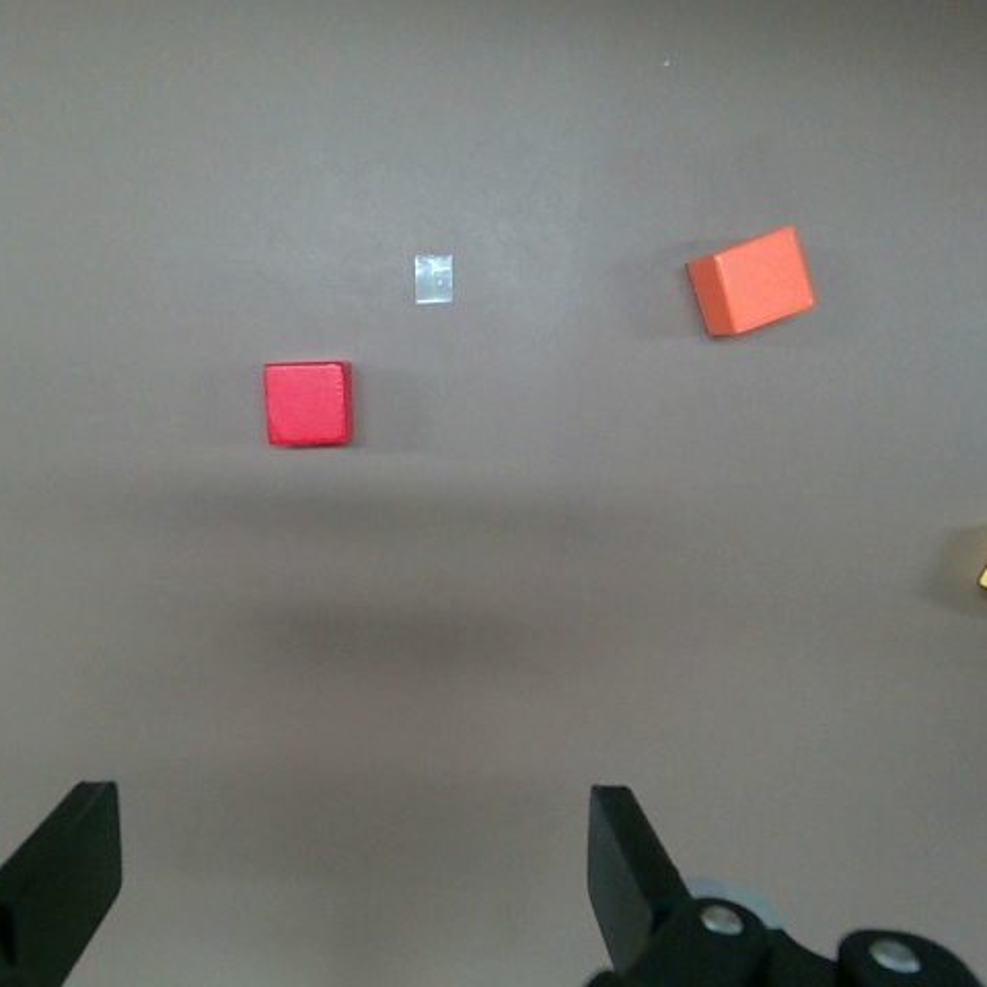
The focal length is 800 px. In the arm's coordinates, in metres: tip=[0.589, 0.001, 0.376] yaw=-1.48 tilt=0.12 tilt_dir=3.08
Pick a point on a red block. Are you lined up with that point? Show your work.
Red block: at (307, 395)
Spot straight below the gripper: (402, 475)
Error right in the picture ≈ -0.057 m
Error up in the picture ≈ 0.058 m
Picture right, in the arm's axes = (cos(yaw), sin(yaw)) = (cos(-1.48), sin(-1.48)) = (0.091, -0.996)
Picture up, in the arm's axes = (-sin(yaw), cos(yaw)) = (0.996, 0.091)
Move = error right · picture right + error up · picture up = -0.057 · (0.091, -0.996) + 0.058 · (0.996, 0.091) = (0.053, 0.062) m
New position = tip + move = (0.589, 0.001) + (0.053, 0.062) = (0.642, 0.063) m
Length of the move = √(0.053² + 0.062²) = 0.082 m
Lined up (within 0.02 m)? 0.082 ≥ 0.02, so no
